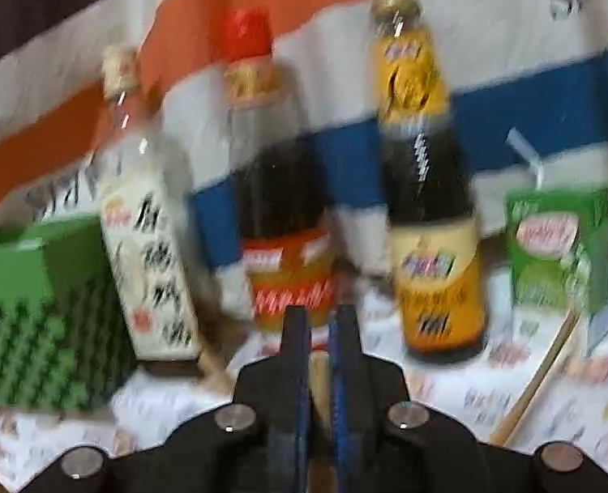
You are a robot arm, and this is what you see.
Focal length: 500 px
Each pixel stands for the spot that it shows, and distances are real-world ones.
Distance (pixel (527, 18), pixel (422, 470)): 327 millimeters
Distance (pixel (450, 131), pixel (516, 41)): 92 millimeters
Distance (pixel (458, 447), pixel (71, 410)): 341 millimeters
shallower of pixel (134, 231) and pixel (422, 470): pixel (422, 470)
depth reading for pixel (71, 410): 334 millimeters
